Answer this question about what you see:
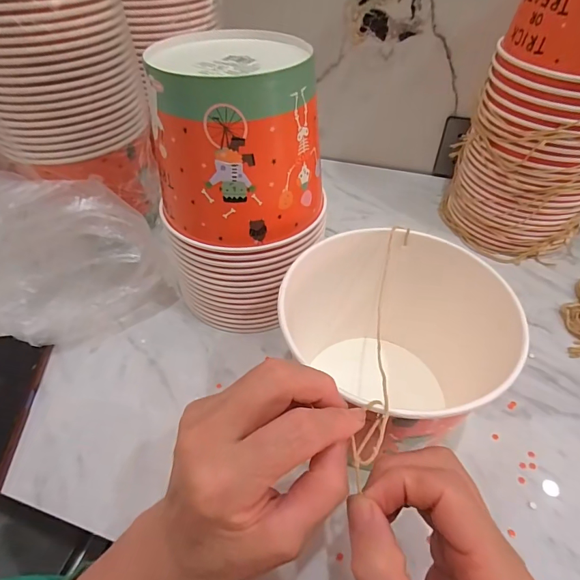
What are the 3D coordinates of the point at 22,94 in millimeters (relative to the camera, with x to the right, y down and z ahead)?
(-247, -181, 364)

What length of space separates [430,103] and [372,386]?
1.426 feet

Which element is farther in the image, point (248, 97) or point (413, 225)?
point (413, 225)

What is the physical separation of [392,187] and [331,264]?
339 mm

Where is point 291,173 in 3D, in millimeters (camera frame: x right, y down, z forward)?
(1, -94, 318)

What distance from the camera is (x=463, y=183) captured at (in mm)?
504

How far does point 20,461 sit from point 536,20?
613mm

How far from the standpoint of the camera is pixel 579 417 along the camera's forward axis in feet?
1.15

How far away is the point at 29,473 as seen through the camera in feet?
1.06

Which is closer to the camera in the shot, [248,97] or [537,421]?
[248,97]

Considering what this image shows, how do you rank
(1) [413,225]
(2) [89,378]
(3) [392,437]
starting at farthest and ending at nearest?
(1) [413,225], (2) [89,378], (3) [392,437]

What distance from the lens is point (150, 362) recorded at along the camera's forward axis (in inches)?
15.64

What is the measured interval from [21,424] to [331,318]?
29.5 cm

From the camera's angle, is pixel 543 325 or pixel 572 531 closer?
pixel 572 531

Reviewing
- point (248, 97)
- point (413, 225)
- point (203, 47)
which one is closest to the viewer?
point (248, 97)

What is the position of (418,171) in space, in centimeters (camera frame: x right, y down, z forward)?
(20.8, -19.2, 63.8)

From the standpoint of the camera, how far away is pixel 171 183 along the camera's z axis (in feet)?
1.08

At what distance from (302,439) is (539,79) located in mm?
423

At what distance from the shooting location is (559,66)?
1.208 feet

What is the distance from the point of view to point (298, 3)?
52.7cm

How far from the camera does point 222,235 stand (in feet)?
1.10

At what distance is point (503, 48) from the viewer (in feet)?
1.36

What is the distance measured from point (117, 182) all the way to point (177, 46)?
7.83 inches
